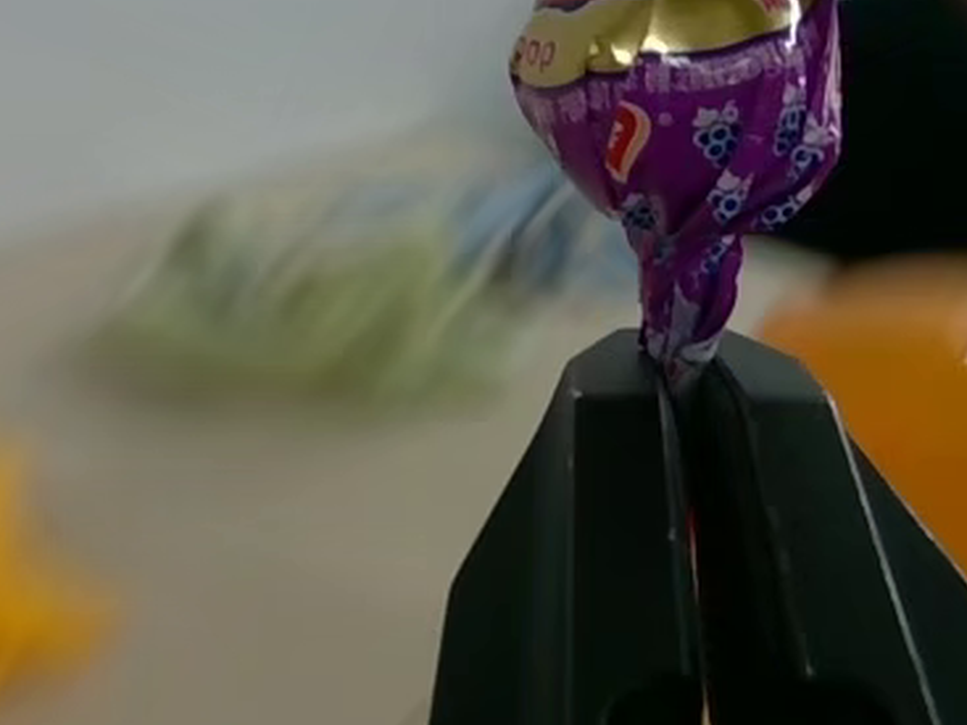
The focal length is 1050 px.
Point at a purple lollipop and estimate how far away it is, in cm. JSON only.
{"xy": [675, 83], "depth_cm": 8.1}
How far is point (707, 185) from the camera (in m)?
0.08
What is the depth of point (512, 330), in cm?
49.9
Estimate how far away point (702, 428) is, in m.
0.08
